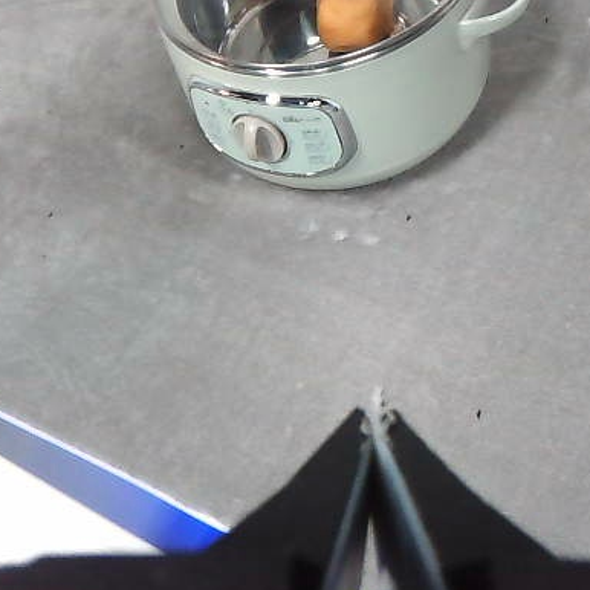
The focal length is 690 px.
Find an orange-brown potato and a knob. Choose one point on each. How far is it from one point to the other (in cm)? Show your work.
Orange-brown potato: pixel (356, 0), depth ≈ 50.9 cm
Knob: pixel (262, 139), depth ≈ 47.8 cm
Offset in the image plane ≈ 12.7 cm
Depth offset = 50.9 - 47.8 = 3.1 cm
Distance = √(offset in the image plane² + depth offset²) = √(12.7² + 3.1²) = 13.1 cm
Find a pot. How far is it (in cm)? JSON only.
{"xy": [309, 116], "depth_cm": 45.4}
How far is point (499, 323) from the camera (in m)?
0.475
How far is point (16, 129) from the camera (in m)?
0.627
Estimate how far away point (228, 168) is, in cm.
57.4
